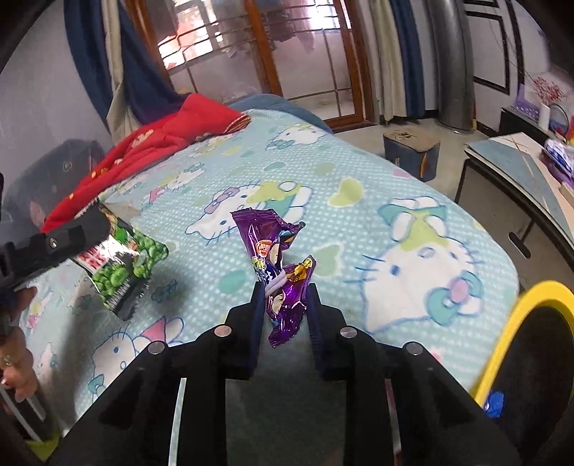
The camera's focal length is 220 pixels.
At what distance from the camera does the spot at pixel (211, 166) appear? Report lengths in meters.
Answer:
~0.328 meters.
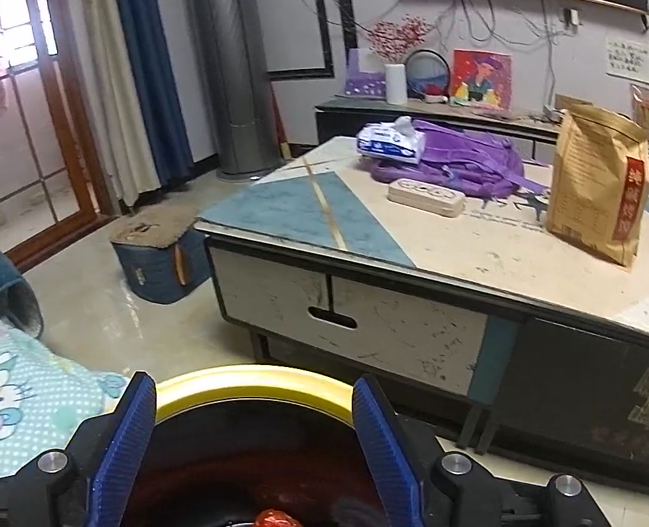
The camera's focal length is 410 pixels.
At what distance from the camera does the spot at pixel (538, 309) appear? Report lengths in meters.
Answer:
~0.534 meters.
